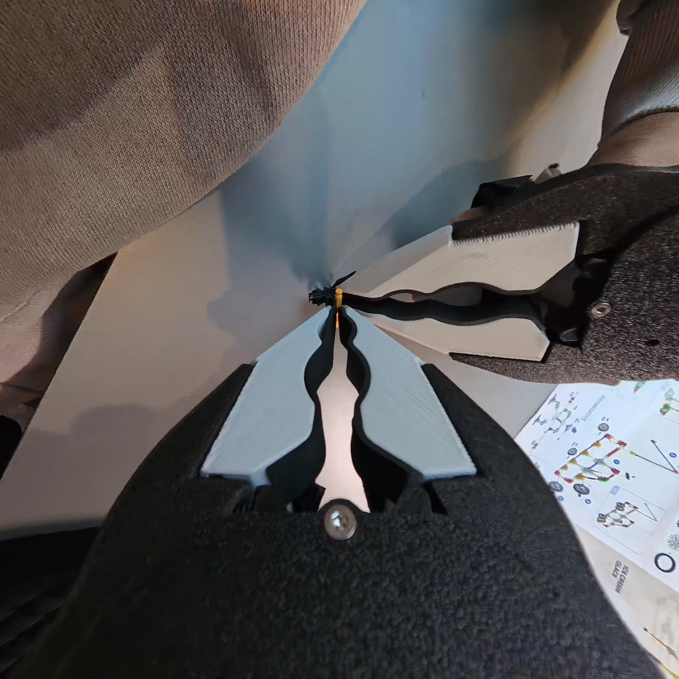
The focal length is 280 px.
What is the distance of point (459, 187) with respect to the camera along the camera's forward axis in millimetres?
175

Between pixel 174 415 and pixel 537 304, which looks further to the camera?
pixel 174 415

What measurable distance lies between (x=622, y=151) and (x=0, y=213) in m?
0.21

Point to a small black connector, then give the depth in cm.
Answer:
(321, 295), 15.7 cm

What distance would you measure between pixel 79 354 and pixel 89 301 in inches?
0.98

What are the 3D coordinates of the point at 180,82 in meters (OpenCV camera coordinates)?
(-0.052, -0.084, 0.093)

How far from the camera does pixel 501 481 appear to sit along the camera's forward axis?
6.2 cm

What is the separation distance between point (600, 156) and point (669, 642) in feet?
1.62

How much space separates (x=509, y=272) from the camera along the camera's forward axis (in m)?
0.11

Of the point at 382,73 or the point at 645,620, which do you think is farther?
the point at 645,620

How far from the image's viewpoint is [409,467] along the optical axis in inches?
2.56

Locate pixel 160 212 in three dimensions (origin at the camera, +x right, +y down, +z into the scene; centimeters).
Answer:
(-6.7, -4.7, 10.6)

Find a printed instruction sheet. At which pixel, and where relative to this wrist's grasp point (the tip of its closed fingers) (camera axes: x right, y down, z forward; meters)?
[606, 474], offset (0.379, 0.206, 0.252)

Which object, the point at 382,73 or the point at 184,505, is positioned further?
the point at 382,73

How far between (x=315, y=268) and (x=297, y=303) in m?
0.02

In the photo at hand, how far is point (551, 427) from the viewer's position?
371 millimetres

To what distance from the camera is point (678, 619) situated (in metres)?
0.30

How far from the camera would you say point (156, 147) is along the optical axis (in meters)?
0.10

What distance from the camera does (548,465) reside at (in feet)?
1.38
